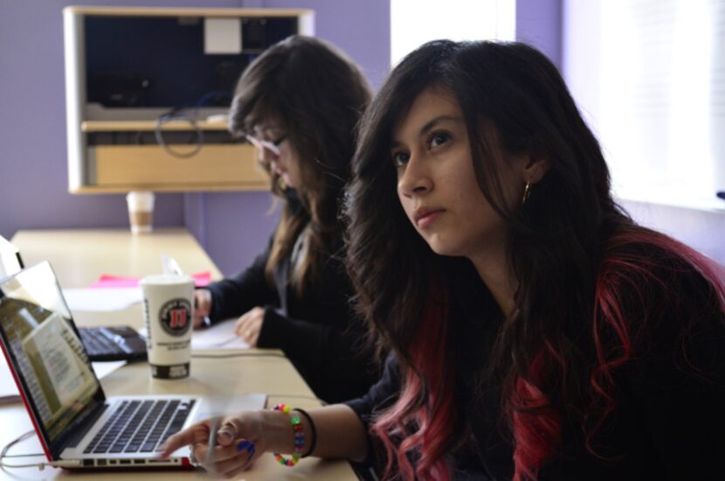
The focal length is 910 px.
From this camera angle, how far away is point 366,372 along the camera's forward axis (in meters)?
1.77

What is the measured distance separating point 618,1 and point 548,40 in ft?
1.41

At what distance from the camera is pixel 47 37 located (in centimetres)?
356

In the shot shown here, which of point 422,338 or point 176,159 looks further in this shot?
point 176,159

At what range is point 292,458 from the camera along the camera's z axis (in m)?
1.13

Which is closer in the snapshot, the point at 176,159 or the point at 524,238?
the point at 524,238

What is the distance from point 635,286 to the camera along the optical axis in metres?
0.95

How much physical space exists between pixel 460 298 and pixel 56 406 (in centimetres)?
54

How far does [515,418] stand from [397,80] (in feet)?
1.42

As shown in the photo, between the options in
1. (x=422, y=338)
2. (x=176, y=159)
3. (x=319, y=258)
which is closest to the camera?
(x=422, y=338)

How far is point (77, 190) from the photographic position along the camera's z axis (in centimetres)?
329

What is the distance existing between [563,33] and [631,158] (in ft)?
2.02

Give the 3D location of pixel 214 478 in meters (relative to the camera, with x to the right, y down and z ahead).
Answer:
(-0.17, 0.27, 1.04)

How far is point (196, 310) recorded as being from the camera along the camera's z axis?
6.39 ft

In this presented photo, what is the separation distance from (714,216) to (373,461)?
108cm

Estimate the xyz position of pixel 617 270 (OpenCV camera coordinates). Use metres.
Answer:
(0.27, 0.03, 0.97)

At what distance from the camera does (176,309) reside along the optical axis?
147cm

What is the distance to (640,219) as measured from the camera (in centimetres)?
219

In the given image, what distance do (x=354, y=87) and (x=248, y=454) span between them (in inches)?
38.3

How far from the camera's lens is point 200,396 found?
137 centimetres

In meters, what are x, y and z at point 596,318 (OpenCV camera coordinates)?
(0.25, 0.08, 0.97)

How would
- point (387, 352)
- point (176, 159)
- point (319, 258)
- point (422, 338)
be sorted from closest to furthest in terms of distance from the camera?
point (422, 338) < point (387, 352) < point (319, 258) < point (176, 159)

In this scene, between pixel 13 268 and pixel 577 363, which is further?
pixel 13 268
